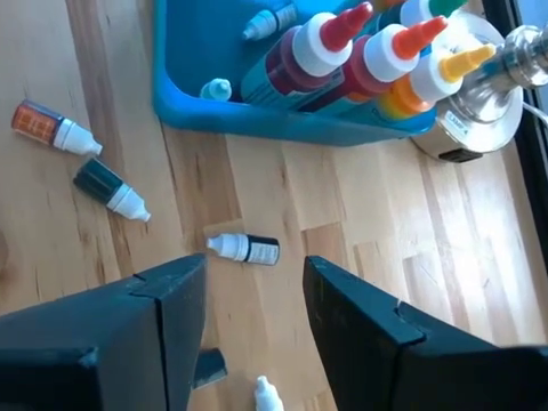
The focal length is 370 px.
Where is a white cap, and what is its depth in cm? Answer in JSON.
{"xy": [74, 140], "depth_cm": 21.2}
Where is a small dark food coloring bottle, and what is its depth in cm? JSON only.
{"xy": [242, 247], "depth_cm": 24.2}
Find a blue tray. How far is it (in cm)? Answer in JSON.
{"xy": [203, 53], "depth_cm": 26.3}
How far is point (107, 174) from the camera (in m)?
0.217
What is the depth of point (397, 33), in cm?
19.9
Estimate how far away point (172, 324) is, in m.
0.068
